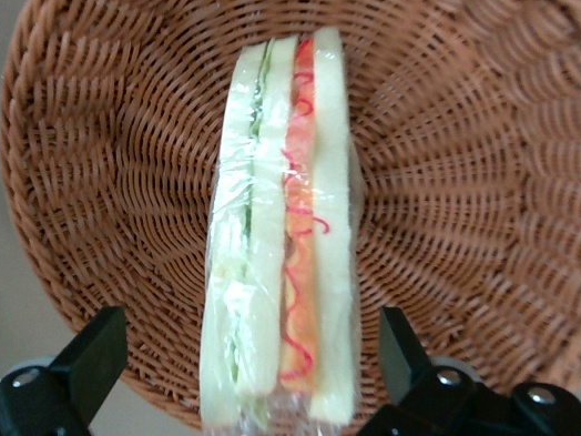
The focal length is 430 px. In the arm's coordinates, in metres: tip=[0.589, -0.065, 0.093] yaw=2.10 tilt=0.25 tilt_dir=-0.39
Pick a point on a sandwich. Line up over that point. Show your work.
Sandwich: pixel (283, 237)
Spot straight below the gripper: (256, 313)
Gap right in the picture ≈ 0.012 m
Gap up in the picture ≈ 0.035 m
Picture right, in the arm's axes = (cos(yaw), sin(yaw)) = (cos(2.10), sin(2.10)) = (-0.505, 0.863)
Picture up, in the arm's axes = (-sin(yaw), cos(yaw)) = (-0.863, -0.505)
Move = gap right × picture right + gap up × picture up = 0.012 × (-0.505, 0.863) + 0.035 × (-0.863, -0.505) = (-0.036, -0.007) m
Target = tip + move = (0.589, -0.065) + (-0.036, -0.007) = (0.553, -0.072) m
Length of the move = √((-0.036)² + (-0.007)²) = 0.037 m
Lined up to begin with (within 0.02 m)? 0.037 ≥ 0.02, so no
